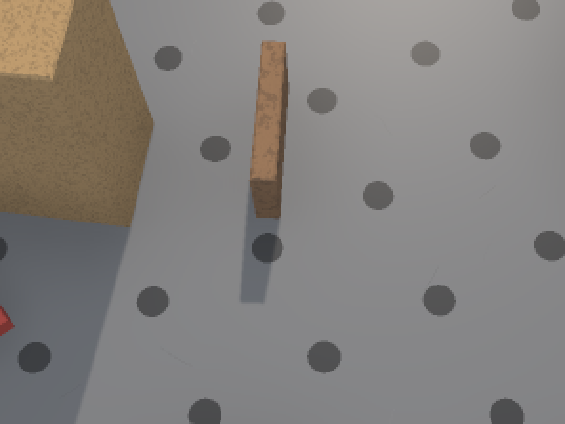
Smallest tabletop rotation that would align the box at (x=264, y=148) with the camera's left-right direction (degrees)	86
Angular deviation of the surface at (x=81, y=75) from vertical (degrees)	0
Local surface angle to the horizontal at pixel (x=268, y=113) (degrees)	1
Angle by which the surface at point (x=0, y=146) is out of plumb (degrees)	0
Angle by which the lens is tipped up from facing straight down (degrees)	24
